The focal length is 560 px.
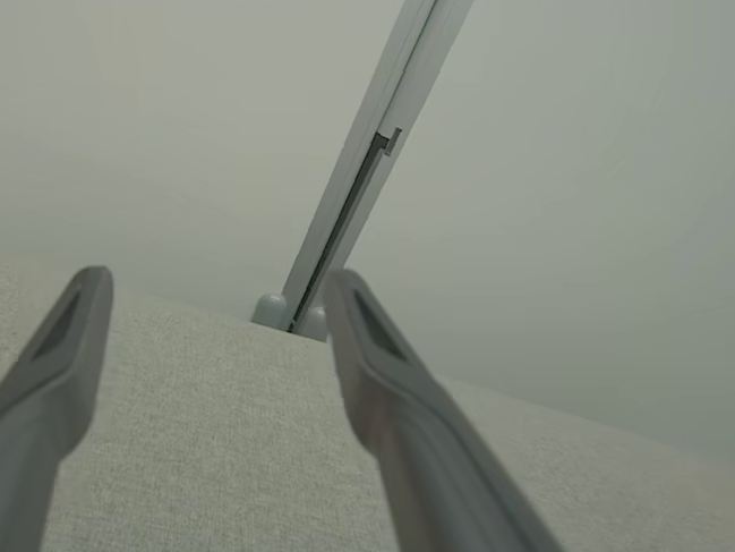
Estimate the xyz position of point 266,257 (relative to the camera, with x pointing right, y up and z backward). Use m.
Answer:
(-0.137, 0.024, -0.752)

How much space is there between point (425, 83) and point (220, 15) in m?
0.25

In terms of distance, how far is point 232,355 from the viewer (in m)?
0.41

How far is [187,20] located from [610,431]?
1.955 ft

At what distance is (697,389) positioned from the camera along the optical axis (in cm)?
96.4

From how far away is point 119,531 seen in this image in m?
0.24

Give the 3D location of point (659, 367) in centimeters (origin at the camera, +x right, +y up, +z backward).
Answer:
(42.0, -13.4, -93.4)

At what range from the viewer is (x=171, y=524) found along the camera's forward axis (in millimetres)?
259

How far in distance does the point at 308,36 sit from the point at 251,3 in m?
0.07

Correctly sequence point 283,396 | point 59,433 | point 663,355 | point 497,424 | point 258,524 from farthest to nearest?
point 663,355 > point 497,424 > point 283,396 > point 258,524 > point 59,433

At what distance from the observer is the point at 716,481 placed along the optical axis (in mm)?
556

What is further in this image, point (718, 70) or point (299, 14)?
point (718, 70)

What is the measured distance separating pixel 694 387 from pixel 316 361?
0.73 meters

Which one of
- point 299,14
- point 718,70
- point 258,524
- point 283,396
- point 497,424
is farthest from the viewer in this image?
point 718,70

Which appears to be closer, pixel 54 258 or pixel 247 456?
pixel 247 456

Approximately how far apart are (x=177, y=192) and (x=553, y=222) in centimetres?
49.3

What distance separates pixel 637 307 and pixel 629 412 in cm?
19.2

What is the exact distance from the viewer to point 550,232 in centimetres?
80.1

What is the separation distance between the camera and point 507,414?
0.50 meters

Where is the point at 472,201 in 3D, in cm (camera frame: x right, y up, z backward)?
(13.1, 9.7, -76.2)

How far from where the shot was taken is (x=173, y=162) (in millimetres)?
665

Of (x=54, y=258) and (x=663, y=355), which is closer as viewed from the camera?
(x=54, y=258)

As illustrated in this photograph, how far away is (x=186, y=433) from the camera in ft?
1.03
